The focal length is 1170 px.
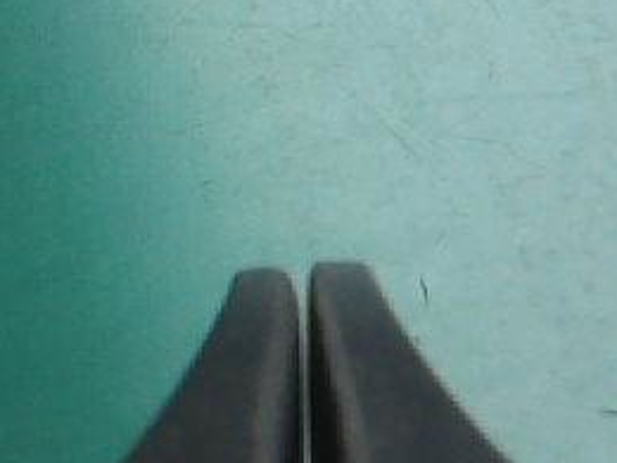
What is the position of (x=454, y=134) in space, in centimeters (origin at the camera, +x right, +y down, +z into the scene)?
(3.9, -2.6, 31.1)

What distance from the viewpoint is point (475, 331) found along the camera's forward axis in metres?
0.283

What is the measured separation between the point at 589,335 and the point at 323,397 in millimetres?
193

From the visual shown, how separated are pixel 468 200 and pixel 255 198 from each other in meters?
0.055

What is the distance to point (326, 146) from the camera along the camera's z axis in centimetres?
31.3

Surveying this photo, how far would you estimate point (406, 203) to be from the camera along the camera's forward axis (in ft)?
0.991

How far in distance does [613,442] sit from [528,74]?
4.00 inches

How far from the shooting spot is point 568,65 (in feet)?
1.050

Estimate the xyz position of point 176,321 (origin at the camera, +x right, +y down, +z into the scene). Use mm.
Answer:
(-32, 21, 290)

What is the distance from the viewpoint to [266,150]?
1.029ft

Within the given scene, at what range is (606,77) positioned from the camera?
12.47 inches

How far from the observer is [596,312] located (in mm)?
283

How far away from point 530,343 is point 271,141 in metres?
0.086

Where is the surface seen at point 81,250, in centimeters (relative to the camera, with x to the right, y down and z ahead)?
(-5.8, 0.5, 30.3)

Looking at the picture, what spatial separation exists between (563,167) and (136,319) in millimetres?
114

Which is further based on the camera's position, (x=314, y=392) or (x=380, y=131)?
(x=380, y=131)

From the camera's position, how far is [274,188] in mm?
307

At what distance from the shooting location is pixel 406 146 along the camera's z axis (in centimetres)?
31.1
